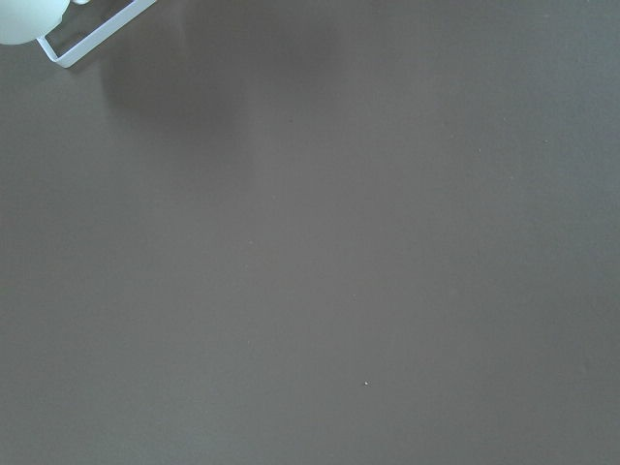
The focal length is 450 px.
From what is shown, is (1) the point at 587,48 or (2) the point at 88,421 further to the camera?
(2) the point at 88,421

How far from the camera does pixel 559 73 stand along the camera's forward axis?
0.324 metres

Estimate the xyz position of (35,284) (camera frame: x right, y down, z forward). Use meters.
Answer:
(-0.216, 0.039, 0.354)

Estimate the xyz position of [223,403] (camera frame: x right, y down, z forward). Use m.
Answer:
(-0.067, 0.129, 0.344)

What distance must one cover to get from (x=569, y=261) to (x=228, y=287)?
0.251 m

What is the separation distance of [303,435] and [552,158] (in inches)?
10.82

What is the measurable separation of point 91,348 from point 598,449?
38.8cm

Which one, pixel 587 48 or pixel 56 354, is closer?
pixel 587 48

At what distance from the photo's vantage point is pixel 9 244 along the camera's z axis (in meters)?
0.355

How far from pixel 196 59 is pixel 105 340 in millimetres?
228

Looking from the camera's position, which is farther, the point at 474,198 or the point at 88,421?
the point at 88,421

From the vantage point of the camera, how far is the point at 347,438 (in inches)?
13.33

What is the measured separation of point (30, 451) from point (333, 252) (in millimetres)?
290

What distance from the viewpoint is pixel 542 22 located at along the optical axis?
0.325 metres

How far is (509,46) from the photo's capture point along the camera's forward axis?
1.071 feet

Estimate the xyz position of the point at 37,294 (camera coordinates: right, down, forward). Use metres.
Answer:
(-0.215, 0.046, 0.353)

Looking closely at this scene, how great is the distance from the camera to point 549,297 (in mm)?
327

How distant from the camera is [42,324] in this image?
35.3cm

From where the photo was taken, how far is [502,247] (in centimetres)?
32.9

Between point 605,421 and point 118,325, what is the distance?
37.1 cm

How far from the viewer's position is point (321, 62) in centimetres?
33.6
